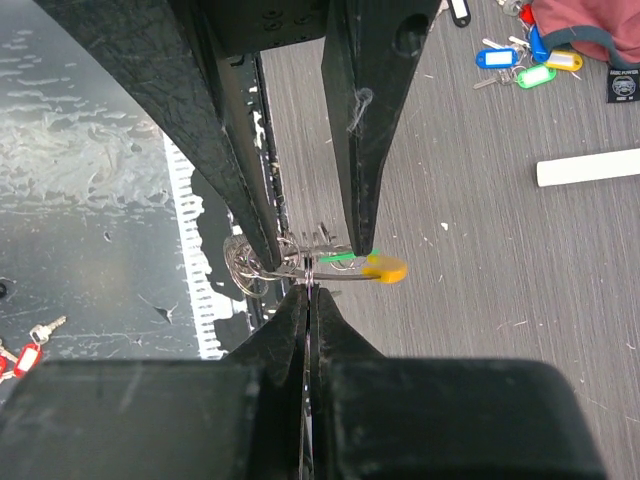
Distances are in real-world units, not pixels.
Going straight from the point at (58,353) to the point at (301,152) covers 40.6 centimetres.
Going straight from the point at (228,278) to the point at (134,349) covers 15.4 centimetres.
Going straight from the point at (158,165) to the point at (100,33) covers 45.4 centimetres.
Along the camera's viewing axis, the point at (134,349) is 50.0 centimetres out.
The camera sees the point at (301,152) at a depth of 48.7 centimetres.
